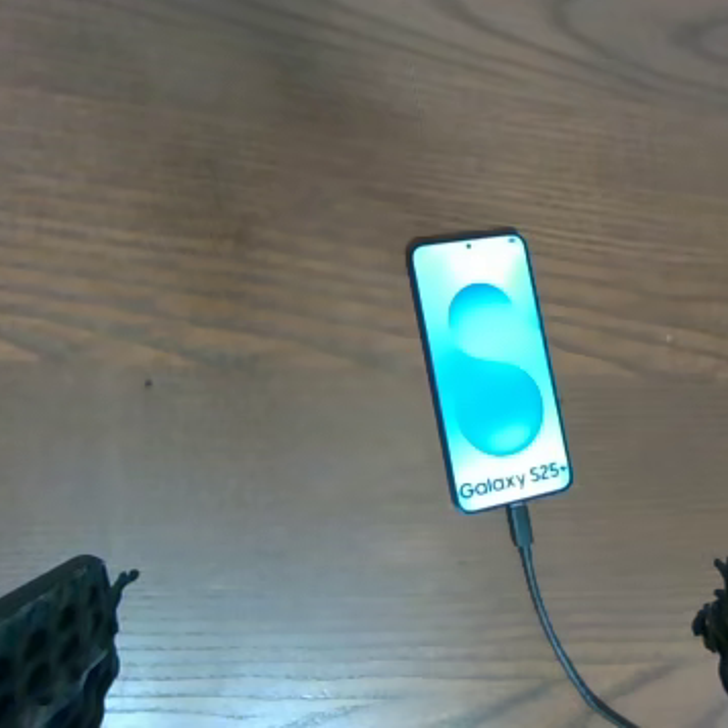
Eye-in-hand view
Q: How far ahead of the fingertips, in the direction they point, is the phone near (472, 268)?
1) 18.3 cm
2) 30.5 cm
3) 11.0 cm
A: 2
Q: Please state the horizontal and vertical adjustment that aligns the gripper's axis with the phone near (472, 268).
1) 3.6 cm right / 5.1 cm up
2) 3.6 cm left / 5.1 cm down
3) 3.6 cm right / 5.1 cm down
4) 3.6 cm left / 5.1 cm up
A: 3
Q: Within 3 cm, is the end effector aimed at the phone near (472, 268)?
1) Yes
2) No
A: 2
